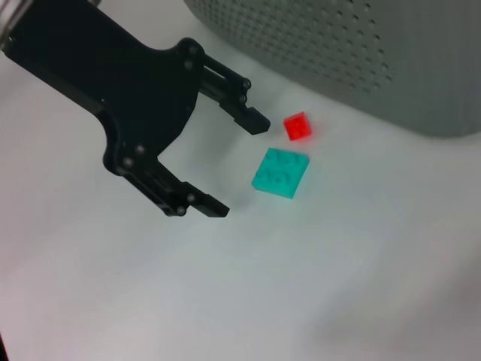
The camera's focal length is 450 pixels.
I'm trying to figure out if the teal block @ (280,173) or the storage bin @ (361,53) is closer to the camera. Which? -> the storage bin
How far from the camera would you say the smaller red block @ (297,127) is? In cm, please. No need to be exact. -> 33 centimetres
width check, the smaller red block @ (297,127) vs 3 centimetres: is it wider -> no
